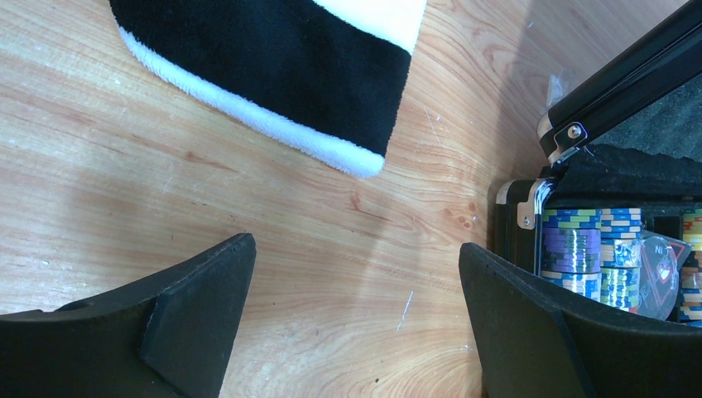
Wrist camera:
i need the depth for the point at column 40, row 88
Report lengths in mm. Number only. 119
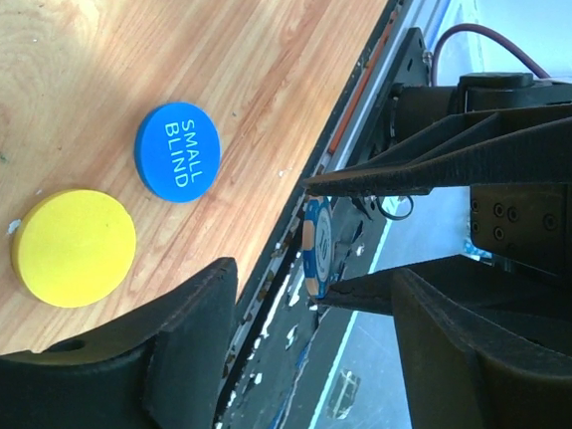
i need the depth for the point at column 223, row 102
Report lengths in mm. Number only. 244
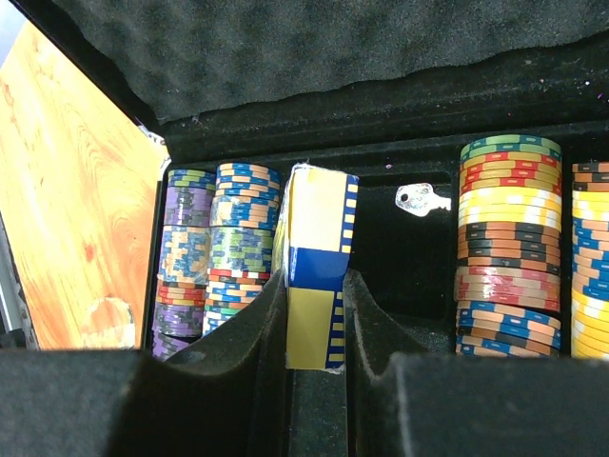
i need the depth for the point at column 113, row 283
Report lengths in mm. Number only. 366
